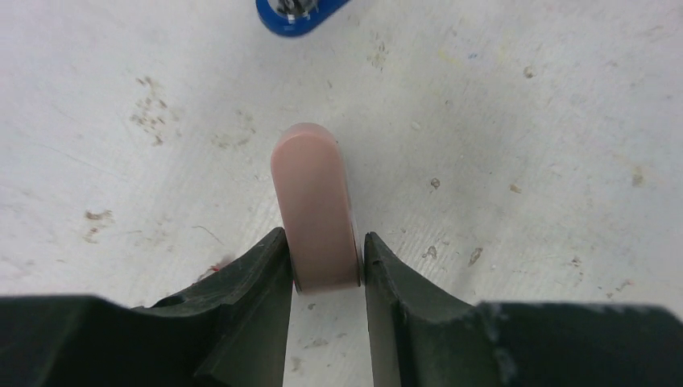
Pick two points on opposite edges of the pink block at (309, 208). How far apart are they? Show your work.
Real span ≈ 2.2 cm
Edges: (281, 215), (349, 200)
Span in the image = sqrt((349 - 281)^2 + (215 - 200)^2) = 70 px
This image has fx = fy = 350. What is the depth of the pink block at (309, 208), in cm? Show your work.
Depth = focal length * real span / span in the image = 350 * 2.2 / 70 = 11.0 cm
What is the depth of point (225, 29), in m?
0.19
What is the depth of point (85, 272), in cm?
19.2
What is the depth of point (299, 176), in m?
0.11
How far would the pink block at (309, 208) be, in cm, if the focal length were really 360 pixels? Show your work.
Depth = focal length * real span / span in the image = 360 * 2.2 / 70 = 11.3 cm
